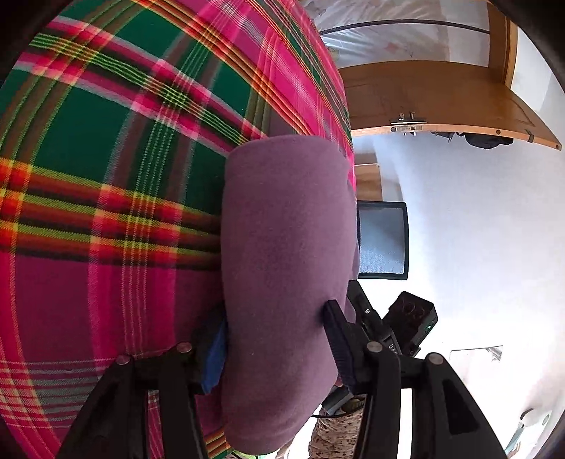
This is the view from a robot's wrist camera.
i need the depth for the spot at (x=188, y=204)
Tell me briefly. Around 10.1 cm.
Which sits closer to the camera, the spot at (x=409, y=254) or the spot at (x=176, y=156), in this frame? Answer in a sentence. It looks like the spot at (x=176, y=156) is nearer.
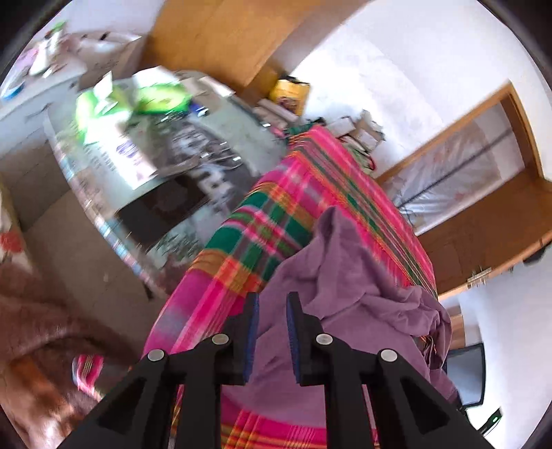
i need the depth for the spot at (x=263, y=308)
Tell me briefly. Around 19.3 cm.
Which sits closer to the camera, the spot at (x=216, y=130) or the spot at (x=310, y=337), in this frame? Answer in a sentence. It looks like the spot at (x=310, y=337) is nearer.
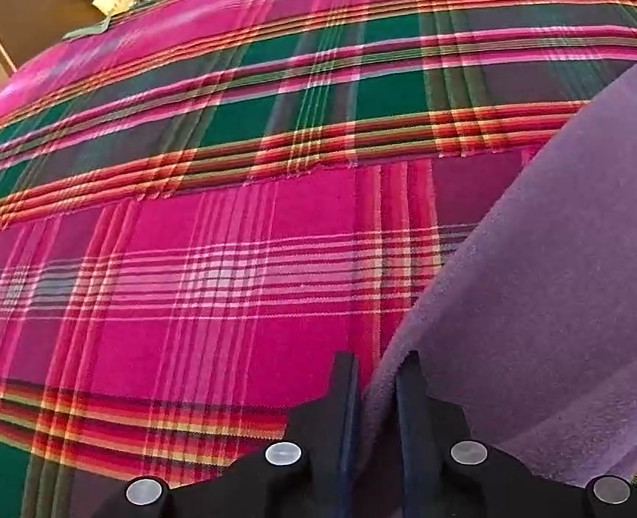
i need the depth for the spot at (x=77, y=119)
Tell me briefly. Around 30.3 cm.
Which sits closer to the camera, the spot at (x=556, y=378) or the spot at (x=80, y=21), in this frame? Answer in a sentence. It looks like the spot at (x=556, y=378) is nearer.
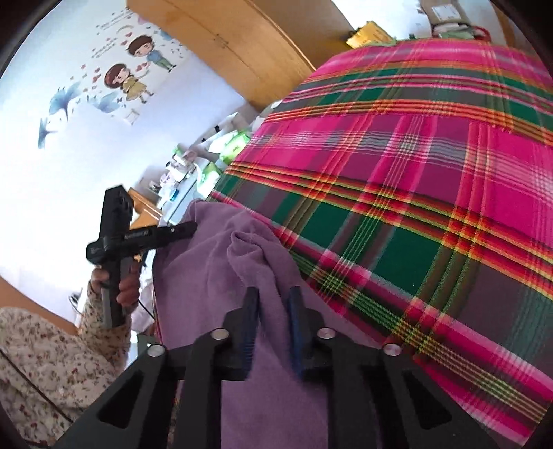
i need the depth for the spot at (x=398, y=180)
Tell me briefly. Around 14.3 cm.
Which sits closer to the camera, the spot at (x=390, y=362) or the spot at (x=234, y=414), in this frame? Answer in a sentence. It looks like the spot at (x=390, y=362) is nearer.
